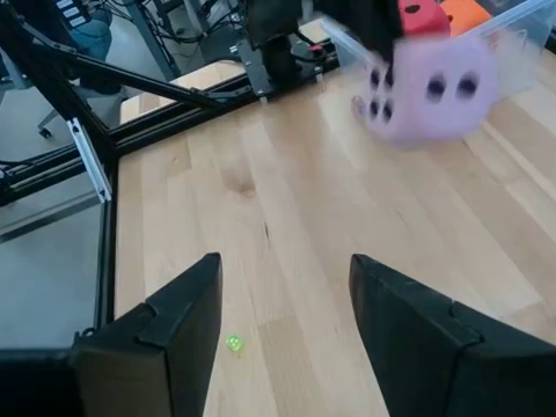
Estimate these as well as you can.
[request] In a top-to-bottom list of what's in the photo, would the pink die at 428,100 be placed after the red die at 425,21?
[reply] Yes.
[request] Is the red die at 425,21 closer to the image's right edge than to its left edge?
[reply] Yes.
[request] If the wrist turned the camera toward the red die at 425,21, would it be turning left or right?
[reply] Right.
